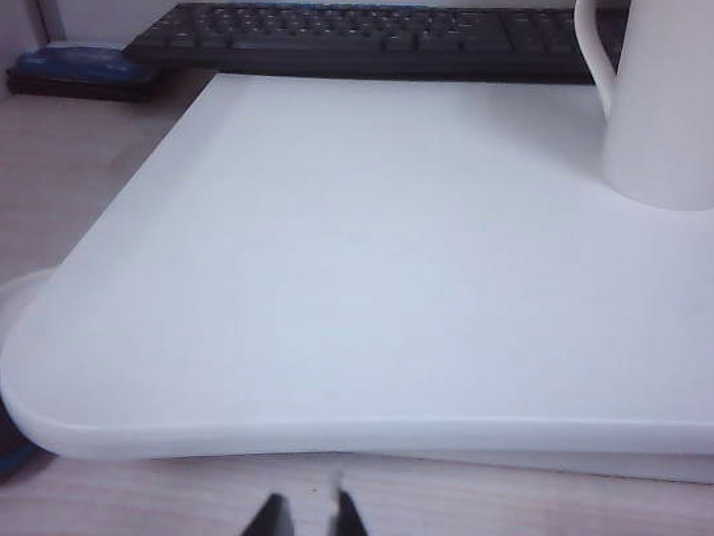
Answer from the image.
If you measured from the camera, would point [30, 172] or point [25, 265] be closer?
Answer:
point [25, 265]
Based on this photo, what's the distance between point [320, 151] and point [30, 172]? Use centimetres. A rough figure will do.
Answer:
~22 centimeters
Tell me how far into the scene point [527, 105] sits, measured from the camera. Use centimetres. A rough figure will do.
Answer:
~42 centimeters
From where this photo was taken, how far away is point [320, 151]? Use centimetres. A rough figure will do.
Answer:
~36 centimeters
